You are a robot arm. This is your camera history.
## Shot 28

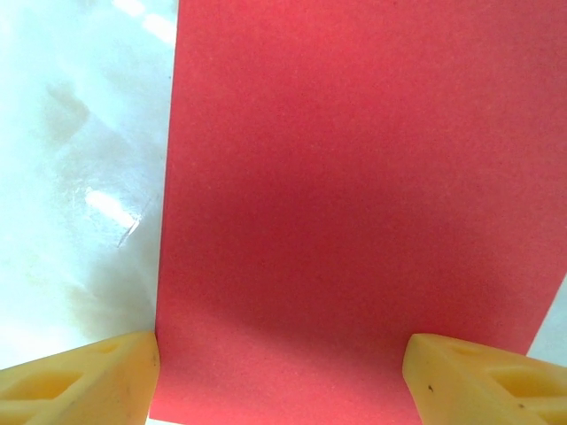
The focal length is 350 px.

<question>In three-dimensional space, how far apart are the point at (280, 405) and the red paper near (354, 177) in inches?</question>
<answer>About 2.7 inches</answer>
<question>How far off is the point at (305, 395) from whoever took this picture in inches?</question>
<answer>About 3.8 inches</answer>
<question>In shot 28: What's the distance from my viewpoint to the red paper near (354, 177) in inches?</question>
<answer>About 3.1 inches</answer>
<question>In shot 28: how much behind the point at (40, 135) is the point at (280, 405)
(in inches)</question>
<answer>About 0.8 inches</answer>
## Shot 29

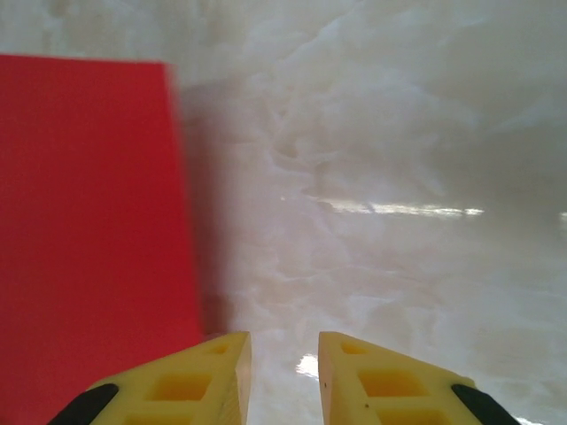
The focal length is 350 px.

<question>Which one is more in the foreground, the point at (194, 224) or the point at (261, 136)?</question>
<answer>The point at (261, 136)</answer>
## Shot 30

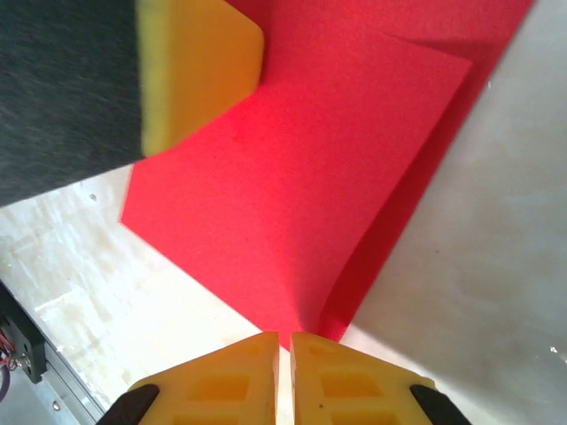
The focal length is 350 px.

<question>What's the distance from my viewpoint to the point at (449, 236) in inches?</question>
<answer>About 3.0 inches</answer>
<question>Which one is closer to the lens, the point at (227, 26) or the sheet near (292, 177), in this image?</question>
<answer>The point at (227, 26)</answer>
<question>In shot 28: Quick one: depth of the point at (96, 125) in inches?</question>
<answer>About 3.0 inches</answer>
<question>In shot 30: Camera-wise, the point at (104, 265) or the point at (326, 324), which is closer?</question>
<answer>The point at (326, 324)</answer>
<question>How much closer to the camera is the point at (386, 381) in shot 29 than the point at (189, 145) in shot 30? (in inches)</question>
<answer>1.7 inches</answer>
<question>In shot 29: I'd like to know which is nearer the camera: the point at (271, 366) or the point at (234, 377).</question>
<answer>The point at (234, 377)</answer>
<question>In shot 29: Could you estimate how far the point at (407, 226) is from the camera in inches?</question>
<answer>About 5.7 inches</answer>
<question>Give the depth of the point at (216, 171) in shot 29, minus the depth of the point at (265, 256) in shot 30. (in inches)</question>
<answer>3.4 inches</answer>
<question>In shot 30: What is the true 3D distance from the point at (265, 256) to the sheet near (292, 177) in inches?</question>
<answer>About 1.1 inches</answer>
